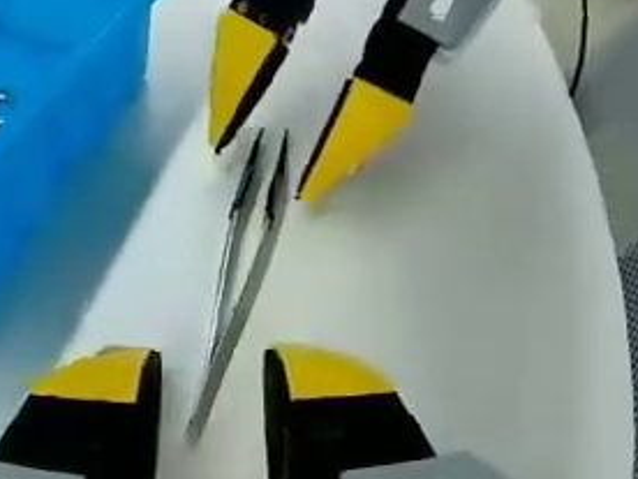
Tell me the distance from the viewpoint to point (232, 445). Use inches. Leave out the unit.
5.1
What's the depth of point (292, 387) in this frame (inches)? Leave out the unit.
3.9
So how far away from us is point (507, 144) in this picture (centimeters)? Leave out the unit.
24.3
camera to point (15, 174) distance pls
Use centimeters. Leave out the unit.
10.9
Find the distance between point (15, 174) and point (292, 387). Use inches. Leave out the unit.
3.5
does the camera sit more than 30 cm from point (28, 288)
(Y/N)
N
